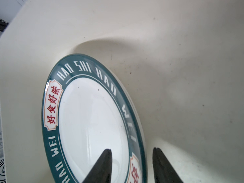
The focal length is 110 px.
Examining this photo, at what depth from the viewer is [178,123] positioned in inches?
3.73

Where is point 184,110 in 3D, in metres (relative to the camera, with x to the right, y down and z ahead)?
(0.054, 0.015, 0.091)

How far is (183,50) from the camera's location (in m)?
0.09

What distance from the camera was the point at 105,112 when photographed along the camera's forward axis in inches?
5.20

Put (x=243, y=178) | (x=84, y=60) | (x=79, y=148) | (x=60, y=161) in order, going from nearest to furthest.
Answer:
(x=243, y=178) → (x=84, y=60) → (x=79, y=148) → (x=60, y=161)

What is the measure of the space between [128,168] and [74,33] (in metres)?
0.15

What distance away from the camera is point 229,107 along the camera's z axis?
72mm

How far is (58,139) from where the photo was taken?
0.20m

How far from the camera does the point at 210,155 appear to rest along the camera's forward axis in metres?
0.08

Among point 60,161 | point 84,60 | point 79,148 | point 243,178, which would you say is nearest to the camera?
point 243,178

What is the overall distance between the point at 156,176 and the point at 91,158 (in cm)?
10.7

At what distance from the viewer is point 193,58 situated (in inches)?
3.26

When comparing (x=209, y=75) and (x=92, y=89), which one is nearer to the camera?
(x=209, y=75)

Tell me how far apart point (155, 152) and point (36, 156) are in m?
0.23

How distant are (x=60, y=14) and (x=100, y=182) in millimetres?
118

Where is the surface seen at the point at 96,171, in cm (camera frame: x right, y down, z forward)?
(-1.5, 4.6, 7.0)

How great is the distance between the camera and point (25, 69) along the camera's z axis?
18.9 cm

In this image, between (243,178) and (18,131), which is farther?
(18,131)

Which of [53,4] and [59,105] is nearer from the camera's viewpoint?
[53,4]

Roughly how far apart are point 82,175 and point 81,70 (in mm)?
149

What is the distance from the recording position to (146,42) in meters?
0.10

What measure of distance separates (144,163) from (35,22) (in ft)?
0.51

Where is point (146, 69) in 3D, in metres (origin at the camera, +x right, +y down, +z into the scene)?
(0.025, -0.021, 0.106)
